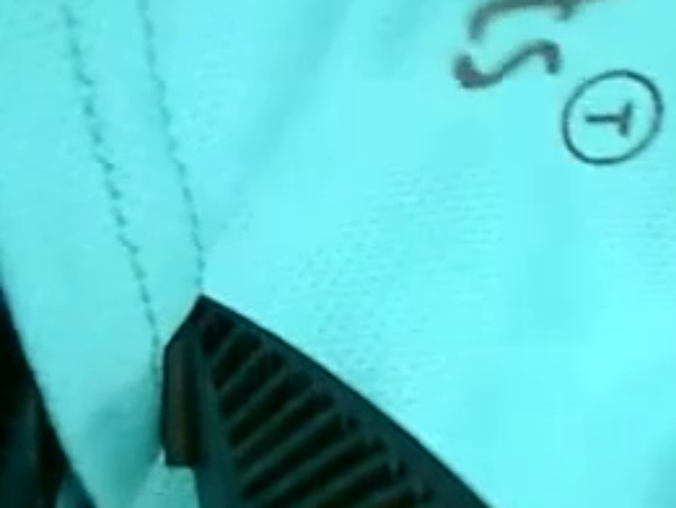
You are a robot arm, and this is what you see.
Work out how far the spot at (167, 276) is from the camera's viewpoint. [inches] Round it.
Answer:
5 inches
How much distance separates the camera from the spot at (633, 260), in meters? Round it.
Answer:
0.17 meters
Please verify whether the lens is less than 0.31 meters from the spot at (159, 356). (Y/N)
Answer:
Y
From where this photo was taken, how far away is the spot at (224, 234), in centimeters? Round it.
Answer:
14 centimeters
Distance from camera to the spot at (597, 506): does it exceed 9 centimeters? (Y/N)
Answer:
Y
